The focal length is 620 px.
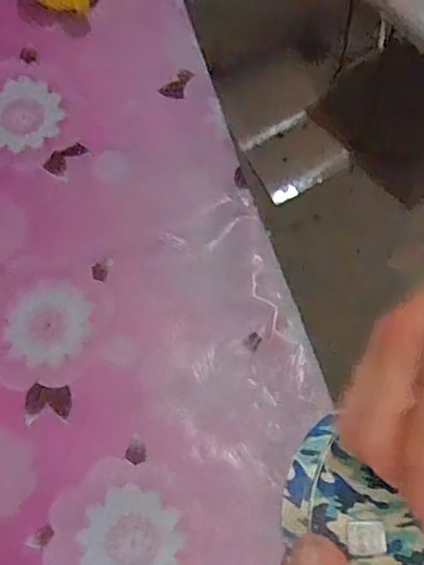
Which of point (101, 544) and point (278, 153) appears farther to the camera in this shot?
point (278, 153)

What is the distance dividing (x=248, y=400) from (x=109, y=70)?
428 millimetres

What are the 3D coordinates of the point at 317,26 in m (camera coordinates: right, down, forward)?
(0.275, -0.648, 1.668)

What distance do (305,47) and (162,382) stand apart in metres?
1.363

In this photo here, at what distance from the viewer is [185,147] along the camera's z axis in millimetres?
714

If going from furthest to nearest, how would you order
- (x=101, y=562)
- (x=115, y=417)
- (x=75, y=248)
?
(x=75, y=248) → (x=115, y=417) → (x=101, y=562)

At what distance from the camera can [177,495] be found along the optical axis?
0.567m

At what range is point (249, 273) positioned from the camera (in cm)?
65.4

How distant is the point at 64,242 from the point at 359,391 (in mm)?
492

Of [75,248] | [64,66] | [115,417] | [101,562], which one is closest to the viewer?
[101,562]

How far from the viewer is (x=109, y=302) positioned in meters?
0.659

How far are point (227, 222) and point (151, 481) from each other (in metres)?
0.283

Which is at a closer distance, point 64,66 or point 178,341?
point 178,341

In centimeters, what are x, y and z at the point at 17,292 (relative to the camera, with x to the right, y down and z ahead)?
(-20.3, 1.3, 67.0)

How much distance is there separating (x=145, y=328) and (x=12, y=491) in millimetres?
204

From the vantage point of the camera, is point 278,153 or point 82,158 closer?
point 82,158

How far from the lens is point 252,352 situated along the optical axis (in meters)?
0.607

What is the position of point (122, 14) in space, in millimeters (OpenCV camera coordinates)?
(-104, -314, 797)

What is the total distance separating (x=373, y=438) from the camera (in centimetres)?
24.9

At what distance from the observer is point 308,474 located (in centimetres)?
28.5

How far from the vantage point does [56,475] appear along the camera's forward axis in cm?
58.5

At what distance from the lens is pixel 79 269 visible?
676 mm

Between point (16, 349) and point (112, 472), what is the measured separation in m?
0.164
